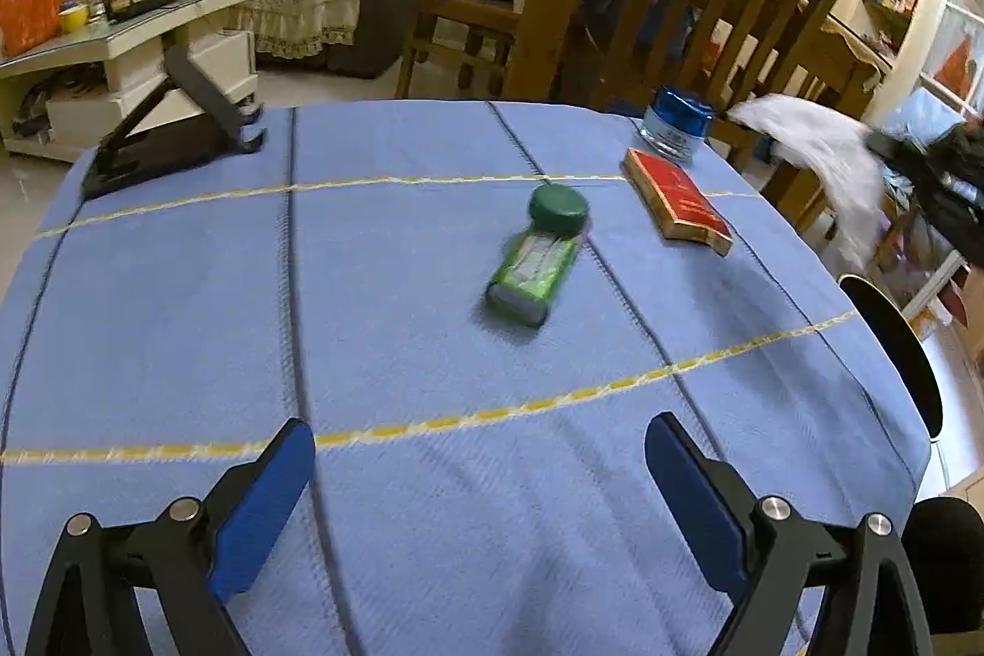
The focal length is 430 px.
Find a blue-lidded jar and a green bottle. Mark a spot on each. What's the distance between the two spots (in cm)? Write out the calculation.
Blue-lidded jar: at (676, 122), depth ≈ 33.6 cm
Green bottle: at (534, 260), depth ≈ 19.6 cm
Difference in the image plane ≈ 21.6 cm
Depth difference = 33.6 − 19.6 = 14.0 cm
Total distance = √(difference in the image plane² + depth difference²) = √(21.6² + 14.0²) = 25.7 cm
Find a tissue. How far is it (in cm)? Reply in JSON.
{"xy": [814, 146], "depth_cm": 17.5}
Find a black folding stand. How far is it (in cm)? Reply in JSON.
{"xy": [164, 139], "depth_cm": 23.1}
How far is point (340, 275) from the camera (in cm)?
19.2
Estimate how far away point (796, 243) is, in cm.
31.7
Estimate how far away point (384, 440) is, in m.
0.145
